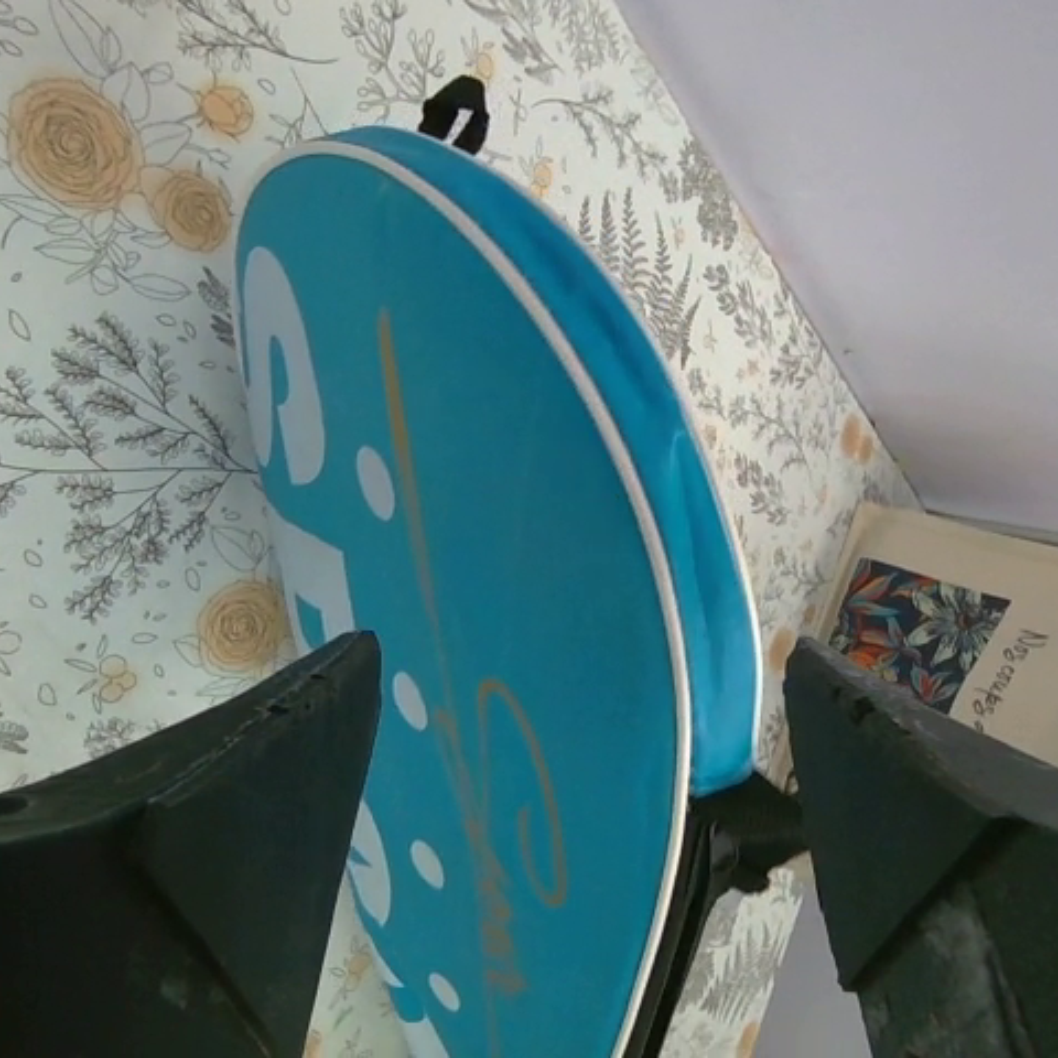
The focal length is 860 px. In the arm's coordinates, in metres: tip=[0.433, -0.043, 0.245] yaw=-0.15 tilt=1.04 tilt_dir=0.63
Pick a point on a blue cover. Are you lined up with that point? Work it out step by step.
Blue cover: at (492, 497)
Where the gripper would land if it went straight down: (68, 497)
Gap right in the picture ≈ 0.022 m
Gap up in the picture ≈ 0.019 m
Picture right, in the arm's axes = (cos(yaw), sin(yaw)) = (cos(-0.15), sin(-0.15)) = (0.989, -0.149)
Picture up, in the arm's axes = (-sin(yaw), cos(yaw)) = (0.149, 0.989)
Move = gap right × picture right + gap up × picture up = 0.022 × (0.989, -0.149) + 0.019 × (0.149, 0.989) = (0.025, 0.016) m
Target = tip + move = (0.433, -0.043) + (0.025, 0.016) = (0.458, -0.027) m
Length of the move = √(0.025² + 0.016²) = 0.030 m
Lined up (within 0.02 m)? 0.030 ≥ 0.02, so no
